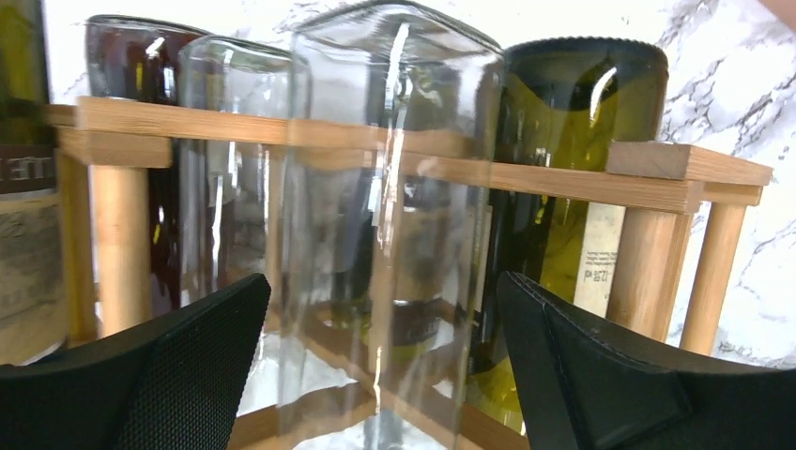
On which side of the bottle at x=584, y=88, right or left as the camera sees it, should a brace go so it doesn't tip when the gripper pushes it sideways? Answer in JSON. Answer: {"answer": "right"}
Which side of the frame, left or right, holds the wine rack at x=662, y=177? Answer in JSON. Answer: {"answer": "right"}
